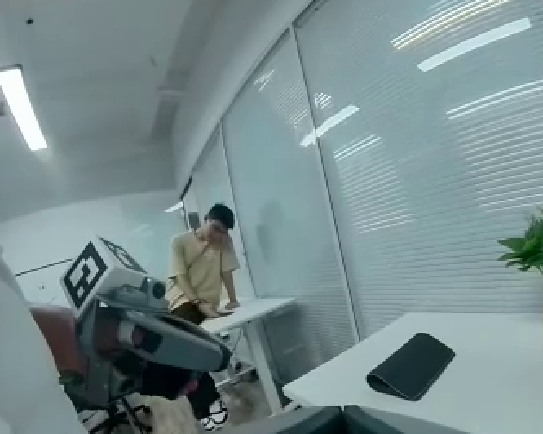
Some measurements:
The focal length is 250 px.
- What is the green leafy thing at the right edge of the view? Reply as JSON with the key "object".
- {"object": "plant"}
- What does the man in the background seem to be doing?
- Leaning on a table, looking down
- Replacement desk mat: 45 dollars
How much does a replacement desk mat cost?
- 45 dollars
- What depth does the camera see the person seen at (206, 271) at? Answer in a sentence.
- Looking through the camera, the person seen at (206, 271) is about 1.87 meters away.
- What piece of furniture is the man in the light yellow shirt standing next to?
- He is standing next to a white table.
